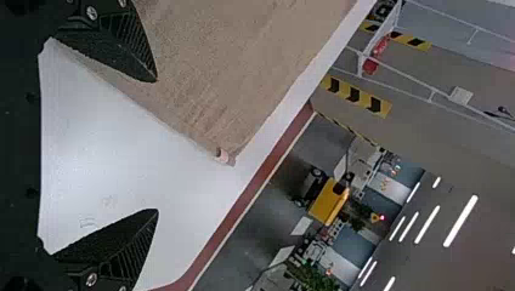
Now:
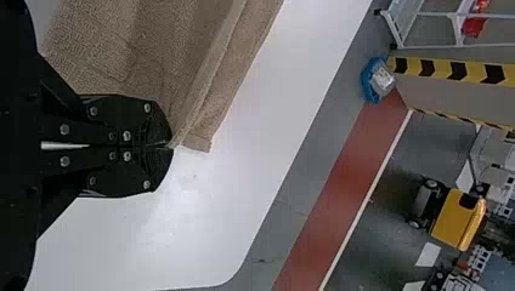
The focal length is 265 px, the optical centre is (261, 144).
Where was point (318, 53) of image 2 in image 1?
[275, 127]
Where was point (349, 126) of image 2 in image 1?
hidden
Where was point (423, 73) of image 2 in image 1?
[331, 89]
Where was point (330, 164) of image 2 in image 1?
hidden
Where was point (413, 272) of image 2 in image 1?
[287, 239]
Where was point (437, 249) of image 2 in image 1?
[309, 221]
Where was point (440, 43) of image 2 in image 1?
[347, 69]
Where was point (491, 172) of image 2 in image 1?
[357, 166]
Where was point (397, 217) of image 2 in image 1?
[287, 197]
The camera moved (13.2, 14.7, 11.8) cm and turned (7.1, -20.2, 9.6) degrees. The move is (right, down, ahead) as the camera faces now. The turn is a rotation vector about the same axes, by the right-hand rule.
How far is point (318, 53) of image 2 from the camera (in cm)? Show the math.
In image 1: (275, 127)
Lens distortion: small
Without the rotation = (275, 127) rotated by (-7.1, 20.2, -9.6) degrees = (374, 149)
Shift in y = 149 - 53 = 96 px
Pixels from centre = 149 - 144 = 5 px
Depth = (focal length · move down - pixels from centre · move ahead) / shift = (265 · 14.7 - 5 · 11.8) / 96 = (3895.5 - 59) / 96 = 3836.5 / 96 = 40.0 cm
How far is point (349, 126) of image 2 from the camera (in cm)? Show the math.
In image 1: hidden, so can't triangulate
Depth ≈ 205.6 cm
